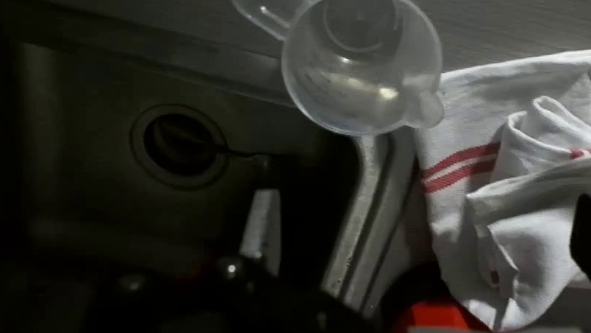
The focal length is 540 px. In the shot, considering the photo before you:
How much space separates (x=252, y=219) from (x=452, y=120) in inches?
10.11

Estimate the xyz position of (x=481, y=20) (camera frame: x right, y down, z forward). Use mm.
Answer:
(119, -93, 336)

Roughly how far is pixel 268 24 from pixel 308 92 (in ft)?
0.16

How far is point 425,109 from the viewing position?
0.28 meters

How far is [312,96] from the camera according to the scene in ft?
1.01

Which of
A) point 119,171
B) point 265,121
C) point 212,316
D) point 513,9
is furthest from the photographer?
point 119,171

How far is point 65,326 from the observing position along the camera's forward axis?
647mm

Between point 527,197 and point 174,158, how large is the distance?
1.393ft

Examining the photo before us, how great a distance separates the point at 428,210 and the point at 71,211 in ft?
1.64

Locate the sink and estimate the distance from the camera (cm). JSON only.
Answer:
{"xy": [86, 156], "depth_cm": 66.9}

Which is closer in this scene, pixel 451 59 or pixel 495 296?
pixel 451 59

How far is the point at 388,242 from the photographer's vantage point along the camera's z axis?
449mm

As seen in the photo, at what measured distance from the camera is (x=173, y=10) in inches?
14.18

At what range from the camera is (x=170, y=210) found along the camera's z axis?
2.282 ft

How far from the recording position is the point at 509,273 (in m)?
0.37

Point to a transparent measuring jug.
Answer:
[359, 61]

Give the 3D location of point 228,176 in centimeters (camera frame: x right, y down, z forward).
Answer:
(-8.0, 1.2, 65.5)

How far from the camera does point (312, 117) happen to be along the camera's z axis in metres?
0.30

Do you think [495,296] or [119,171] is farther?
[119,171]
